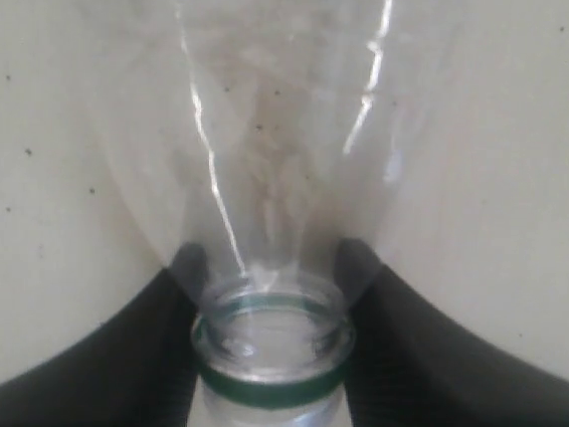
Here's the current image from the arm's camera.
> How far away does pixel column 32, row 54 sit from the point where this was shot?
115 millimetres
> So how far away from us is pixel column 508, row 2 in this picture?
112 millimetres
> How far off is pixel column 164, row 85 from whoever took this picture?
116 millimetres
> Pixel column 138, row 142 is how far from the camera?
120 millimetres
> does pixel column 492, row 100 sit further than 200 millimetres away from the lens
no
